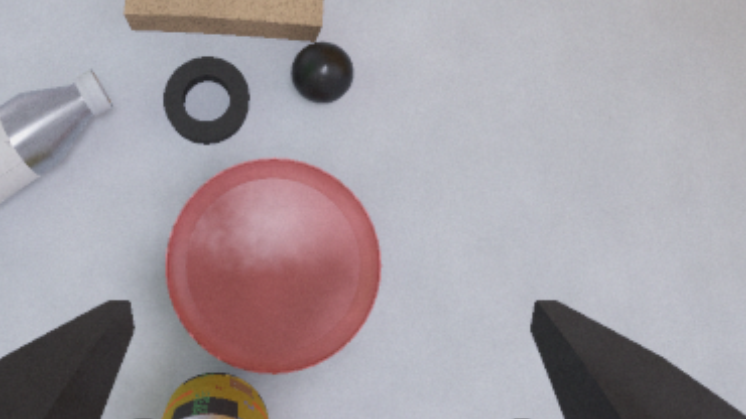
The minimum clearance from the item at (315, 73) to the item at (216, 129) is 29 mm.
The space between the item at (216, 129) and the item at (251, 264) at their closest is 20 mm.
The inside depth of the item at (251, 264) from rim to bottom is 10 mm.
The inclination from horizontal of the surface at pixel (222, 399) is 90°.
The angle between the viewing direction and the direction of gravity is 13°.
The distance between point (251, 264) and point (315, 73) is 136 mm.
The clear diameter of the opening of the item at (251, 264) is 145 mm.
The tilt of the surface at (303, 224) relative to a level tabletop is 0°.
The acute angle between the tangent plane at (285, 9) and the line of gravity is 90°.
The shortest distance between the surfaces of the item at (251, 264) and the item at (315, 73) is 41 mm.
